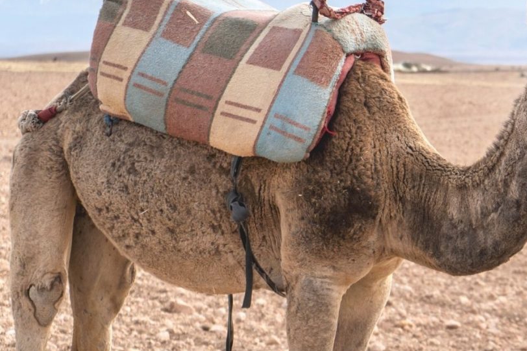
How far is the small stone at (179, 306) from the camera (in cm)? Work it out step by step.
Edges: (163, 307), (192, 308)
Real size ≈ 24.3 cm
Size in pixels = √((192 − 163)² + (308 − 307)²) = 29 px
Focal length ≈ 930 px
Distance from the camera = focal length × real size / size in pixels = 930 × 24.3 / 29 = 779.3 cm
